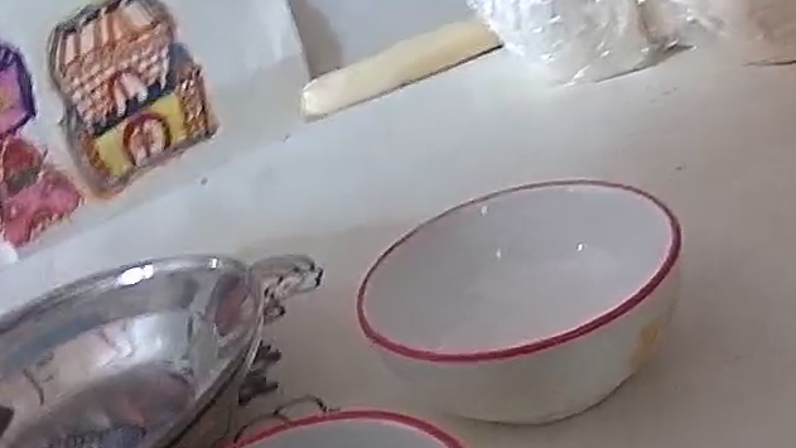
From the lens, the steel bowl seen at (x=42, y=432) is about 30.5 cm away.
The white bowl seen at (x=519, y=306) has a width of 8.5 cm.
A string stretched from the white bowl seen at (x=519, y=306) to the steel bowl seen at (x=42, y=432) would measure 16.9 cm.
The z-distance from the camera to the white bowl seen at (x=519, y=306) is 27.1 cm.
